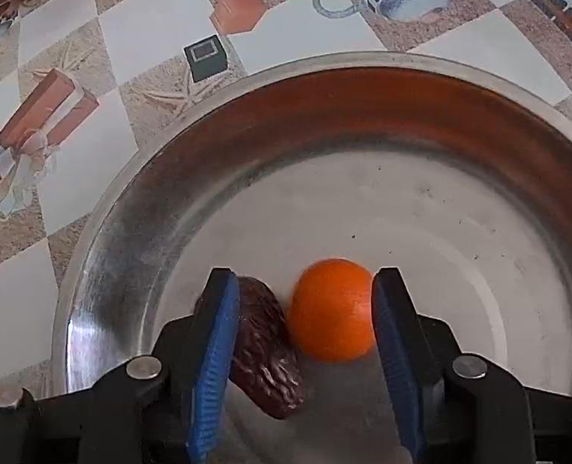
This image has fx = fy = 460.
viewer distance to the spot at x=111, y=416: 6.9 cm
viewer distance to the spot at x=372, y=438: 16.0 cm
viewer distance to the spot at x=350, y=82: 17.3 cm
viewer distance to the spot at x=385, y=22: 20.5 cm
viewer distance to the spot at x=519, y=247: 16.4 cm
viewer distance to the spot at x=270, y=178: 19.2 cm
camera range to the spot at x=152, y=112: 21.8 cm
